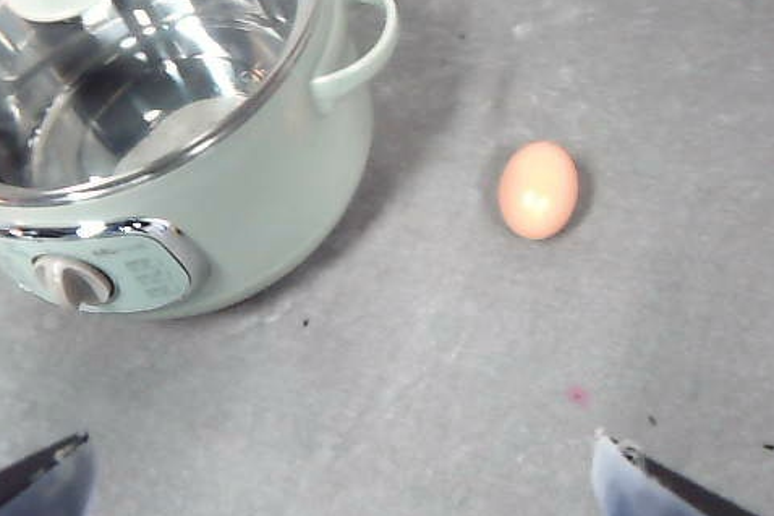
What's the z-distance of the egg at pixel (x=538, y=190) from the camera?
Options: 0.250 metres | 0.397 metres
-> 0.397 metres
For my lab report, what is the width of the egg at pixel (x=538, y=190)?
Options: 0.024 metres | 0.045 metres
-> 0.045 metres
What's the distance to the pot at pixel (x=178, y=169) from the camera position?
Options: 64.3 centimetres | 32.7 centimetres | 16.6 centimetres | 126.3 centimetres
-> 32.7 centimetres
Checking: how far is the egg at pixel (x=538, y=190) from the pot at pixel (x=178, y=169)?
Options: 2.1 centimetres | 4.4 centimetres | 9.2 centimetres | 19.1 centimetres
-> 19.1 centimetres
